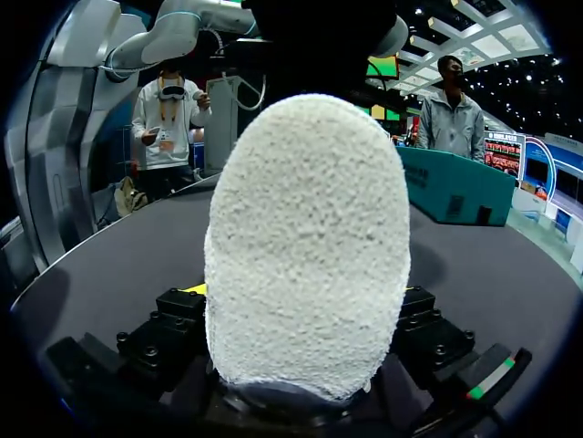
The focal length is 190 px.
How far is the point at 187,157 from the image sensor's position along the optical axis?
1.053 m

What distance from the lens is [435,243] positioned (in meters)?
0.237

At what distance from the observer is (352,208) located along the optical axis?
0.050 metres

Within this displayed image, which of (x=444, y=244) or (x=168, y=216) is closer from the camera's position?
(x=444, y=244)

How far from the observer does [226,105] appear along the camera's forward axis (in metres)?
4.627

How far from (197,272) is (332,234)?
6.72 inches

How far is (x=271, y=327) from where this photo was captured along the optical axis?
0.047m

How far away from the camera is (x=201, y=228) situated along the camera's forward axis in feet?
0.857

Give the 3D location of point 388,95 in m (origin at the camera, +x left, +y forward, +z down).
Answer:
(-0.062, 0.103, -0.077)

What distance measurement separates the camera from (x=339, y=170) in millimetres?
50

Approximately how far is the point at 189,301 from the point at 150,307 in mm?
96

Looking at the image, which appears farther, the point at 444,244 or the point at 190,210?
the point at 190,210

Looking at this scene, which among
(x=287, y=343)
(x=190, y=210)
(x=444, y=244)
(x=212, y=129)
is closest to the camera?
(x=287, y=343)

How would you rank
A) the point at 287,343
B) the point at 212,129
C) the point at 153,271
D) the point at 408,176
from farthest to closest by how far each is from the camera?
1. the point at 212,129
2. the point at 408,176
3. the point at 153,271
4. the point at 287,343

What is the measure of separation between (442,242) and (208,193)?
0.499 meters

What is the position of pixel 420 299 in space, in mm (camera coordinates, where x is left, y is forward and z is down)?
(-55, 65, 39)

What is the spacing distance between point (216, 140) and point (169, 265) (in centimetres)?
543.2

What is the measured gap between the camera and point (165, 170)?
0.993 metres

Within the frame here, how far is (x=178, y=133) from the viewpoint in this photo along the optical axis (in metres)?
0.973

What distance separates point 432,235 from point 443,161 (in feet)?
0.522

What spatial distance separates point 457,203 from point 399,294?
38.4 cm

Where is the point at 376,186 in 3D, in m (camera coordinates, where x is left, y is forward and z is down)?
(-0.023, 0.051, -0.007)

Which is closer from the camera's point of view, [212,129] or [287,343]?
[287,343]
